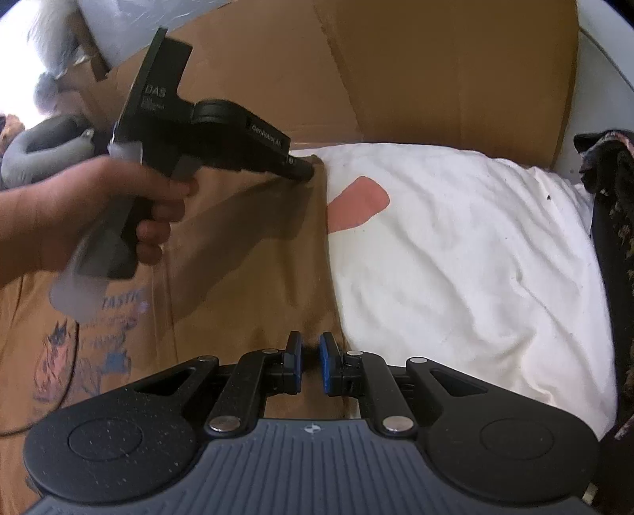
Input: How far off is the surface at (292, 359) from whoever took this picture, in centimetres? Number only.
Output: 9.7
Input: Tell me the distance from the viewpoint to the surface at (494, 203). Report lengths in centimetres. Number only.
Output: 20.4
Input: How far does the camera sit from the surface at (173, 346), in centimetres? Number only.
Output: 20.6
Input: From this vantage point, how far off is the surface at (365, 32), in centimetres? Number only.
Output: 20.0
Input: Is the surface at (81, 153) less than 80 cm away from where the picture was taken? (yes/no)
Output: yes
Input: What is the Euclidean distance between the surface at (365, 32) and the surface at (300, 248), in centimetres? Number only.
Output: 21.0
